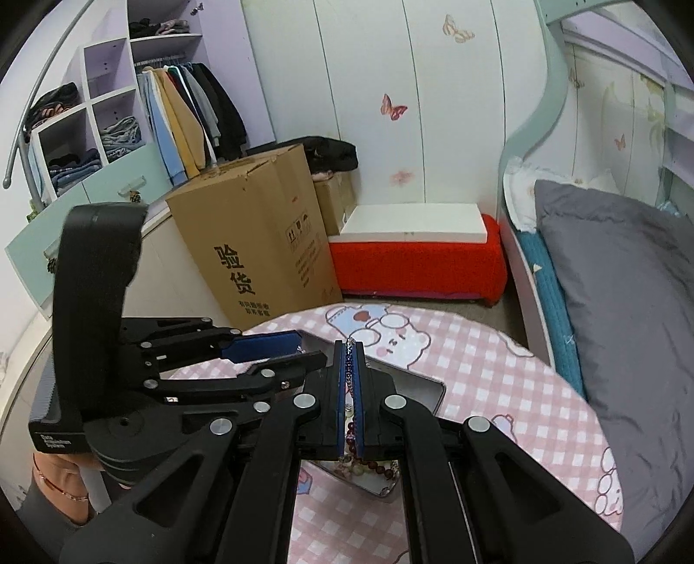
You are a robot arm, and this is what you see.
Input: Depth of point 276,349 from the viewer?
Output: 17.8 cm
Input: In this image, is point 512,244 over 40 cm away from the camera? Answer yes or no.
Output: yes
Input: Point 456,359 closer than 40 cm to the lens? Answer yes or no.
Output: yes
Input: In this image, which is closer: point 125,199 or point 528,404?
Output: point 528,404
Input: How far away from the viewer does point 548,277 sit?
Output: 66.1 cm
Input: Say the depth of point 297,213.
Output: 86.5 cm
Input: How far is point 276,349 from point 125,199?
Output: 98.6 cm
